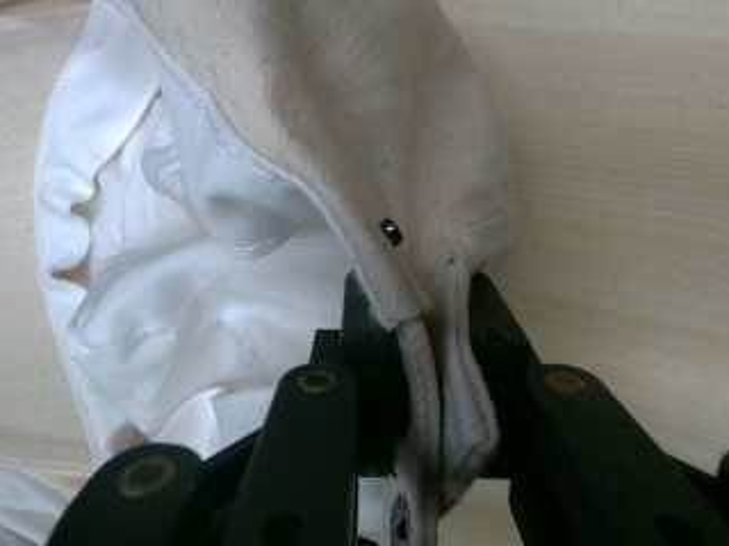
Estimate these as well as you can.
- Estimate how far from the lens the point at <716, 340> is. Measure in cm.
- 14.6cm
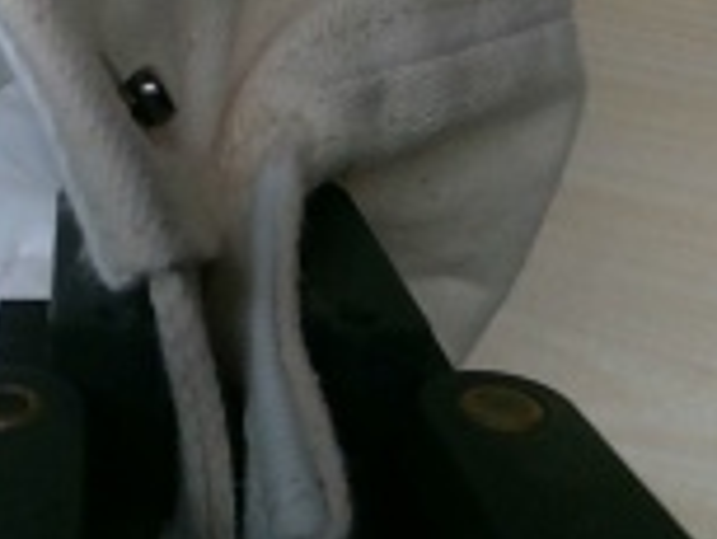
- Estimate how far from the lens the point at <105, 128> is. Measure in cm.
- 7.6cm
